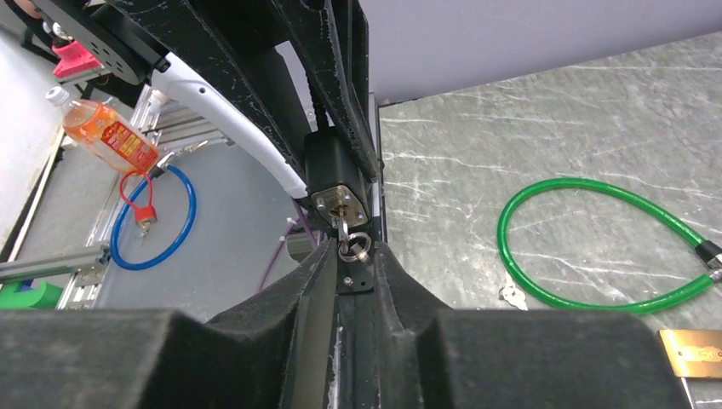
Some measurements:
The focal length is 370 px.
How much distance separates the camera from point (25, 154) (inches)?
91.4 inches
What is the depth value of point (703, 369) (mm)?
353 millimeters
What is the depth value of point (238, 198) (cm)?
65.9 centimeters
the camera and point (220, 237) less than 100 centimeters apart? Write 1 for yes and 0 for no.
1
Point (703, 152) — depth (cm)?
48.2 centimeters
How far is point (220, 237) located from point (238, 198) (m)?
0.079 meters
